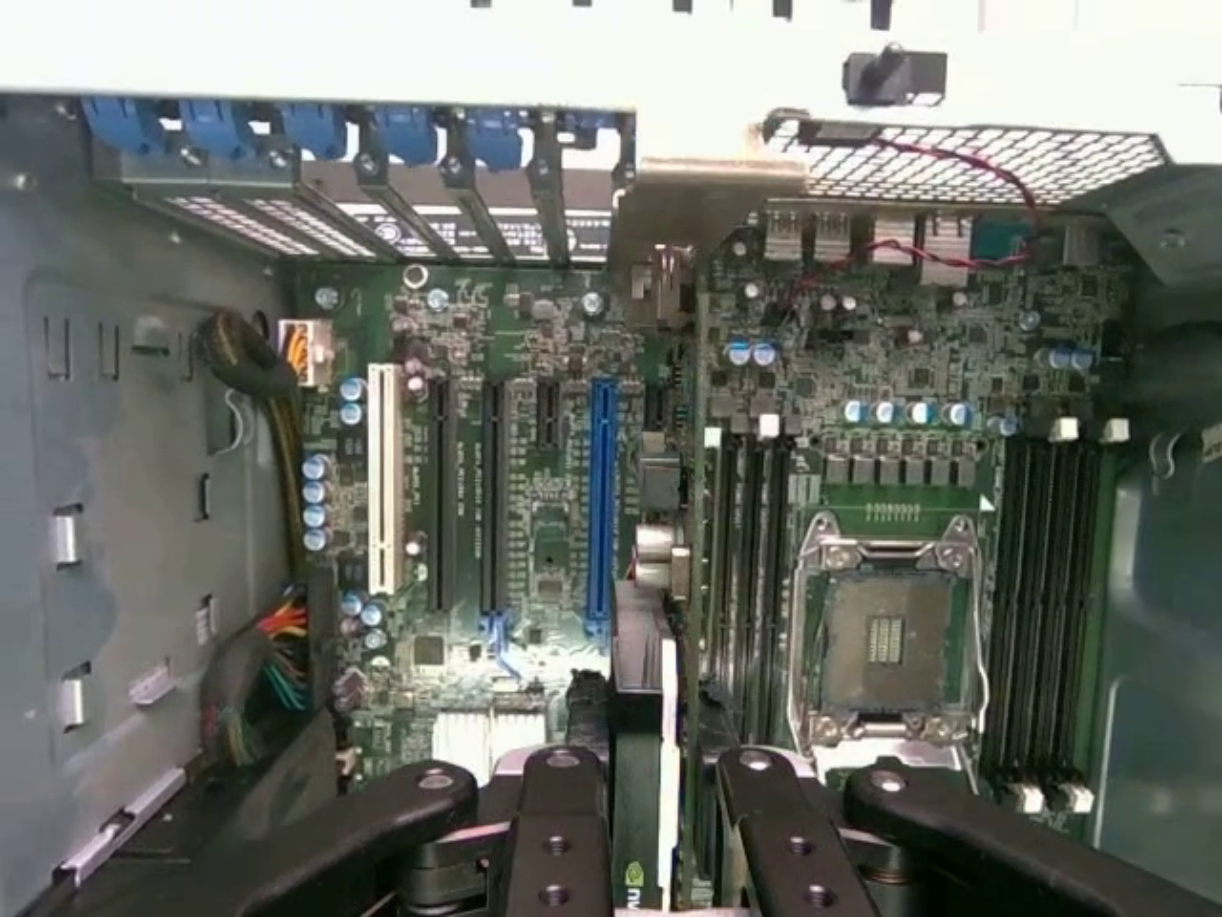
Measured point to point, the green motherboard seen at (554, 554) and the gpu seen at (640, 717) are 17 centimeters apart.
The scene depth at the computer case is 19 centimeters.
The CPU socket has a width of 8 centimeters.
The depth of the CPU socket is 30 centimeters.
